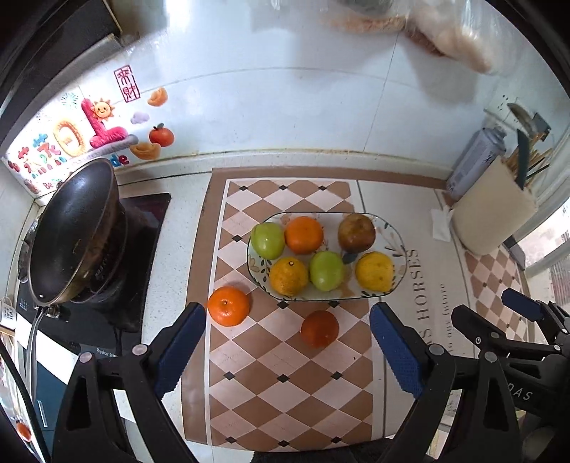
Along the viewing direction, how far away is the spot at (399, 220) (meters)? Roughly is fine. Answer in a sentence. The spot at (399, 220) is at a depth of 0.42 m.
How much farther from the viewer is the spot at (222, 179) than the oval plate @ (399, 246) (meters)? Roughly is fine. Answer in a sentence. Relative to the camera, the spot at (222, 179) is deeper than the oval plate @ (399, 246) by 0.10 m.
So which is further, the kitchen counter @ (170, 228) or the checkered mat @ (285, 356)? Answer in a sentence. For the kitchen counter @ (170, 228) versus the checkered mat @ (285, 356), the deeper object is the kitchen counter.
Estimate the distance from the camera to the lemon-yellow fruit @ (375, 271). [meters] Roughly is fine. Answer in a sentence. The camera sees the lemon-yellow fruit @ (375, 271) at a depth of 0.30 m.
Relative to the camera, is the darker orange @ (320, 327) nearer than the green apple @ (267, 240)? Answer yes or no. Yes
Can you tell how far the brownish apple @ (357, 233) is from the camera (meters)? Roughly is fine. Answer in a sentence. The depth at the brownish apple @ (357, 233) is 0.33 m.
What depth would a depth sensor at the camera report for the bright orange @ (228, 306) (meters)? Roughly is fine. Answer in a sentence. The distance between the lens and the bright orange @ (228, 306) is 0.30 m.
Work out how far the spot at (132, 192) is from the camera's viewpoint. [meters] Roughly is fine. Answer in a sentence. Relative to the camera, the spot at (132, 192) sits at a depth of 0.46 m.
